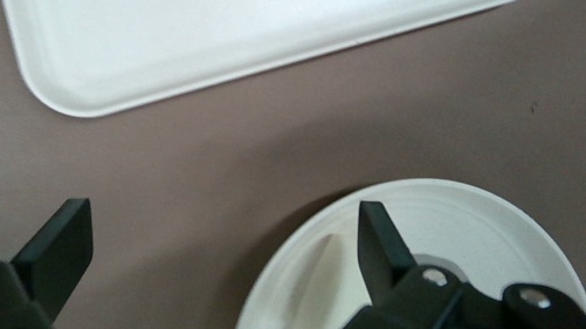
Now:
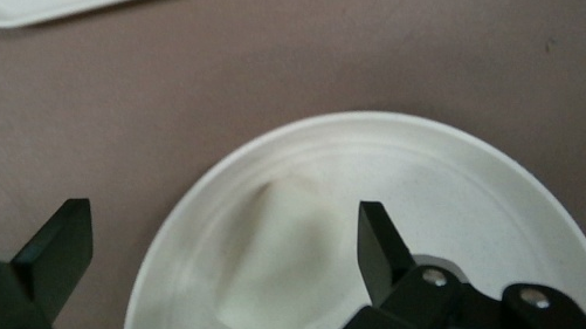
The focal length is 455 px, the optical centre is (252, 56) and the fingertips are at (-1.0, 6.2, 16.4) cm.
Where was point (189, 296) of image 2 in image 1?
out of view
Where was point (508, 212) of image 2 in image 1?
[510, 244]
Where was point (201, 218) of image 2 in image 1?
[277, 274]
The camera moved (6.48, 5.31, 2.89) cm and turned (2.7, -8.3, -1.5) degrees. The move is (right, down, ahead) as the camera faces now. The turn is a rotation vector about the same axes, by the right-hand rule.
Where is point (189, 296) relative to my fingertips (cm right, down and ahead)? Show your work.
Same point in image 1: out of view, so can't triangulate
Estimated depth: about 19.6 cm
Right of the camera = (x - centre x) * depth / focal length = (189 - 252) * 19.6 / 455 = -2.7 cm
Down from the camera = (y - centre y) * depth / focal length = (296 - 56) * 19.6 / 455 = 10.3 cm
Offset = (right, down, depth) - fingertips = (-2.7, 10.3, 19.6) - (-1.0, 6.2, 16.4) = (-1.7, 4.1, 3.2) cm
Would the fingertips close on that exact spot? no
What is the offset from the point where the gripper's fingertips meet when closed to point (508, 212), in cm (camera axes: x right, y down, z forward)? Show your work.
Same point in image 1: (510, 244)
Lens distortion: small
Corrected for the turn = (510, 244) rotated by (-2.7, 8.3, 1.5) degrees = (607, 299)
Parallax in x = 607 - 508 = 99 px
Pixels from centre = 607 - 252 = 355 px
Depth = (focal length * move right - pixels from centre * move ahead) / parallax = (455 * 6.48 - 355 * 2.89) / 99 = (2948.4 - 1025.95) / 99 = 1922.45 / 99 = 19.4 cm
Right of the camera = (x - centre x) * depth / focal length = (508 - 252) * 19.4 / 455 = 10.9 cm
Down from the camera = (y - centre y) * depth / focal length = (212 - 56) * 19.4 / 455 = 6.7 cm
Offset = (right, down, depth) - fingertips = (10.9, 6.7, 19.4) - (-1.0, 6.2, 16.4) = (11.9, 0.5, 3.0) cm
Would the fingertips close on that exact spot? no
